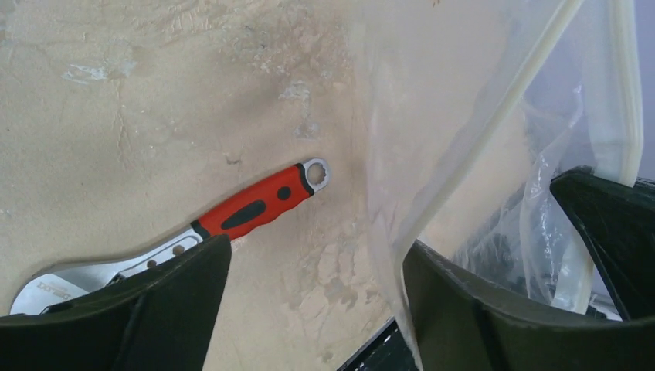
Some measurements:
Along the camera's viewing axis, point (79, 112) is 226mm out.
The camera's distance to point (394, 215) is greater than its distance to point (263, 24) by 95mm.
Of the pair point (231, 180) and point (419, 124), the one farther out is point (419, 124).
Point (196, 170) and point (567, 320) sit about 262mm from each other.
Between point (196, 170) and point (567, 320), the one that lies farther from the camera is point (196, 170).
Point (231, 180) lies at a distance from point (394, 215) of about 189mm.
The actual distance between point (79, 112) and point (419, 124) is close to 323mm.
